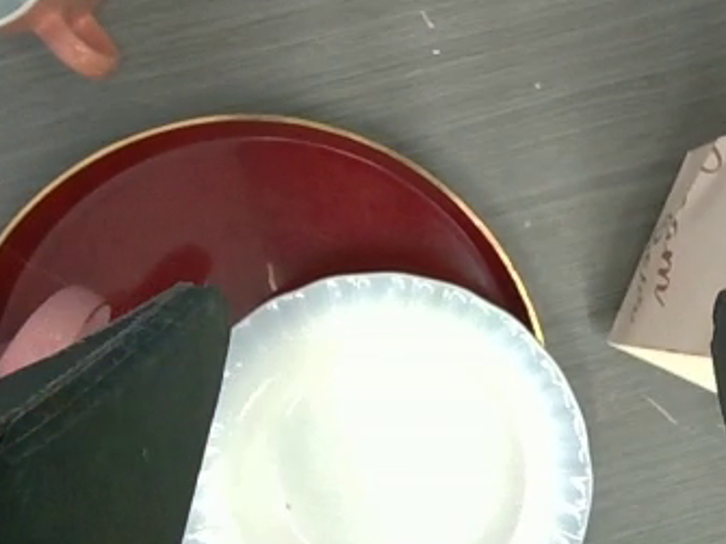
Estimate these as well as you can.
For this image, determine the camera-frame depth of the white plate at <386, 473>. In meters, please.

0.449 m

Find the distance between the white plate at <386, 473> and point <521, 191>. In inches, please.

6.3 in

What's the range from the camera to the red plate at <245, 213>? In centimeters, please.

44.9 cm

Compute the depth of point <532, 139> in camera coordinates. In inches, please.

17.2 in

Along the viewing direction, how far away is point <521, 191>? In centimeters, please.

44.1 cm

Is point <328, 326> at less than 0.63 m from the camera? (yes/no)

yes

